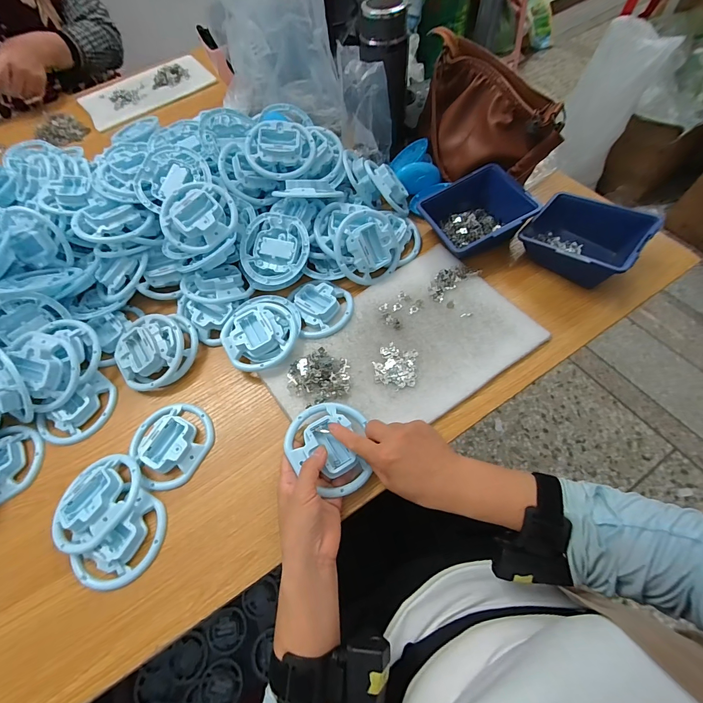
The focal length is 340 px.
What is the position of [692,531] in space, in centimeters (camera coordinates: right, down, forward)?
(25.3, 13.3, 25.5)

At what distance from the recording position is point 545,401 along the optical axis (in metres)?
1.103

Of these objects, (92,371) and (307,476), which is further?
(92,371)

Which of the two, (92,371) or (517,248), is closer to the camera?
(92,371)

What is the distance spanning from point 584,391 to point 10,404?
134.2 cm

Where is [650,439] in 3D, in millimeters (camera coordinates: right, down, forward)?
(873, 256, 1005)

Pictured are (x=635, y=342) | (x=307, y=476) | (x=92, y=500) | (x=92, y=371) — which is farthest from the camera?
(x=635, y=342)

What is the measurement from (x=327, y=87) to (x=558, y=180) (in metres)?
0.420

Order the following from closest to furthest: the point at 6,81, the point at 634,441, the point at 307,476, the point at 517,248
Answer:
the point at 307,476 → the point at 517,248 → the point at 6,81 → the point at 634,441

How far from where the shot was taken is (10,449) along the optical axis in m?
0.427

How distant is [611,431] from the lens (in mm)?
1032

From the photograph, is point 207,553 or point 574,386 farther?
point 574,386

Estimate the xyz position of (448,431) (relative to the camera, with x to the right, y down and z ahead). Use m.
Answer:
(0.115, 0.095, 0.409)

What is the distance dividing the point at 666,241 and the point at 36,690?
0.924m

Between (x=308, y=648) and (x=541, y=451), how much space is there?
97.4cm

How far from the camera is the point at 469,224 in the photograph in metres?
0.544

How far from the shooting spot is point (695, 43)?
1.189 m

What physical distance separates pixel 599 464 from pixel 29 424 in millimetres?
1284

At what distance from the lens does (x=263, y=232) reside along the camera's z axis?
50.1 centimetres

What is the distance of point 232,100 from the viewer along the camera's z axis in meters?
0.622

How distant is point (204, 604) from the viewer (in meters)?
0.351

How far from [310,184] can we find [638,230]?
443 millimetres

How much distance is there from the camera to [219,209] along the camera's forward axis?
0.476 meters
